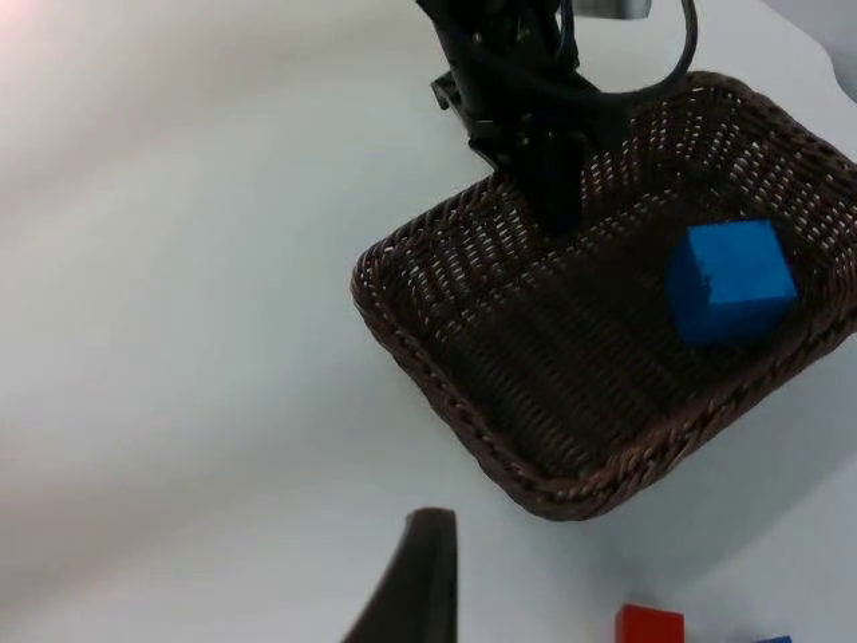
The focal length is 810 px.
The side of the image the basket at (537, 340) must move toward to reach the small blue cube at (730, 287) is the right.
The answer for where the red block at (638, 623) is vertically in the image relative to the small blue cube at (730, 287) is down.
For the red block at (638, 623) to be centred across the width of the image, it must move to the left.
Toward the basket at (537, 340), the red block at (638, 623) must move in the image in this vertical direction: up.
